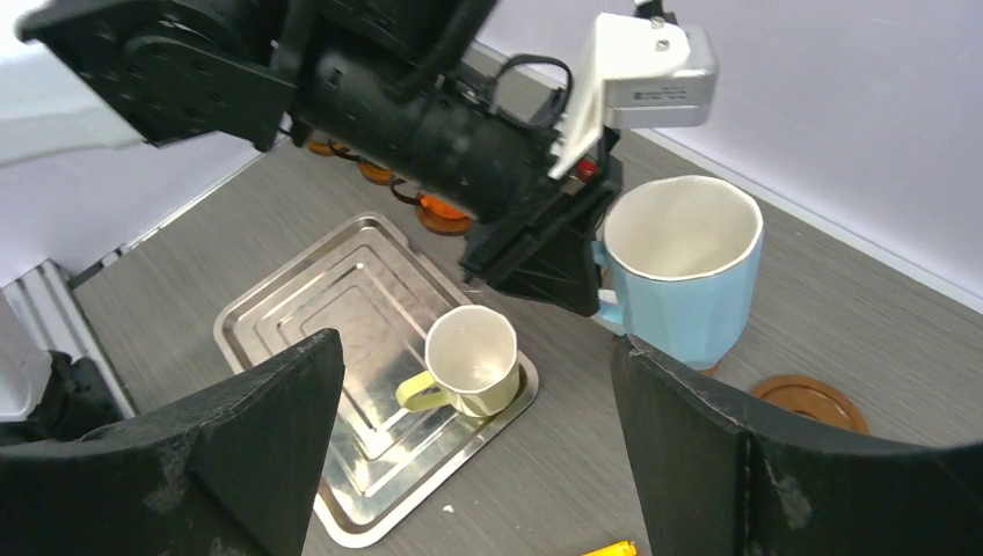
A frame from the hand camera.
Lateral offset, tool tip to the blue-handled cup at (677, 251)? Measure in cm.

12.5 to the right

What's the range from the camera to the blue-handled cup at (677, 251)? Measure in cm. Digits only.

31.8

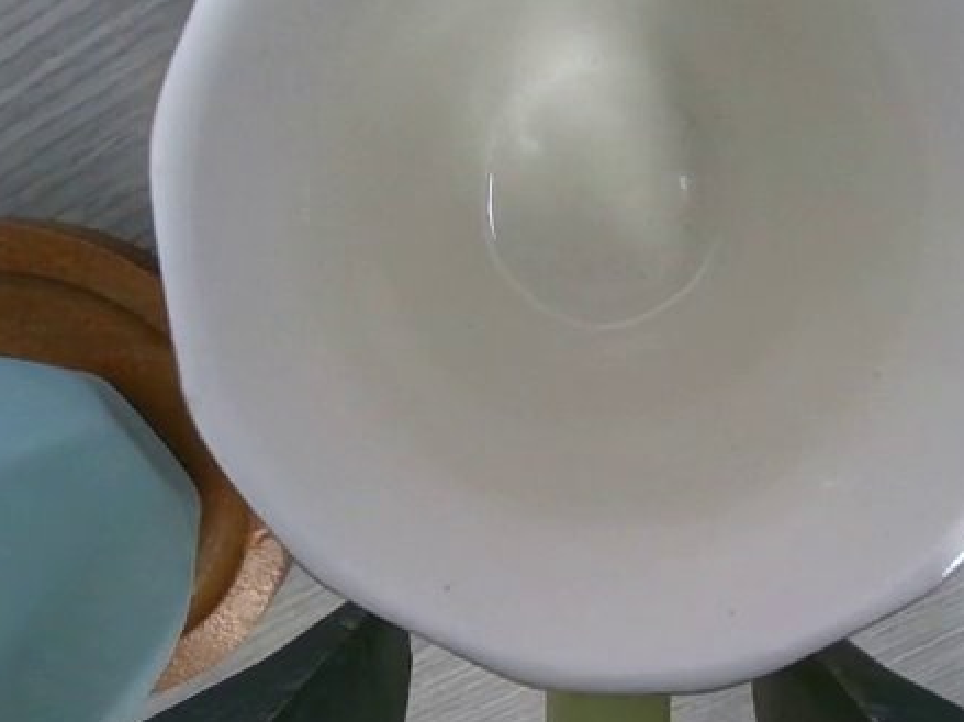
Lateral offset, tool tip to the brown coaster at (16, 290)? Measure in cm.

11.2 to the left

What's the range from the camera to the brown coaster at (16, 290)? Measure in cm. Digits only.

18.7

